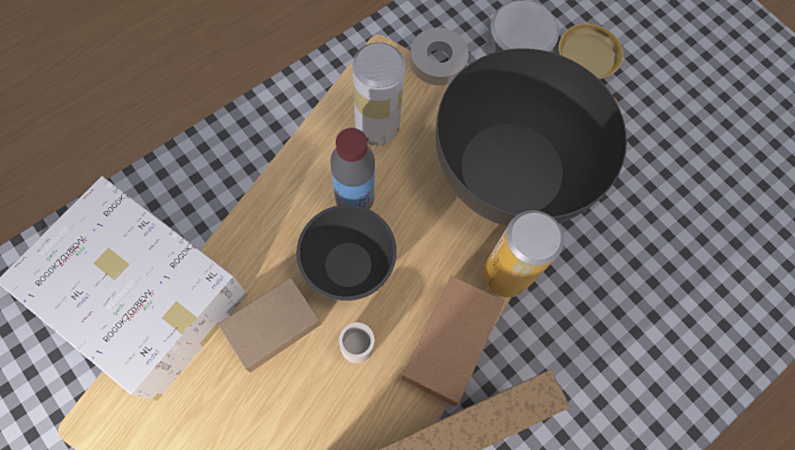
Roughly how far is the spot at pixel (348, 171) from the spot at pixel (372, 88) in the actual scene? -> 0.087 metres.
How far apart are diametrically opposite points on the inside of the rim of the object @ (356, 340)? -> 0.029 metres.
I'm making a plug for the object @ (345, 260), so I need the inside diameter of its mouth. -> 0.096 metres.
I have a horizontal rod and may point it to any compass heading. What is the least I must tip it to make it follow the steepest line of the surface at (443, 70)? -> 0°.
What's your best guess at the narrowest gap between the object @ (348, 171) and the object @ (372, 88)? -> 0.045 metres.
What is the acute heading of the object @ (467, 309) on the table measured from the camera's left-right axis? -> 64°.
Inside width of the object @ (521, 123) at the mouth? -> 0.195 metres.
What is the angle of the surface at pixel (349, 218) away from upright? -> 22°.
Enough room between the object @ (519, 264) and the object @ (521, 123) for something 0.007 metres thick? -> No.
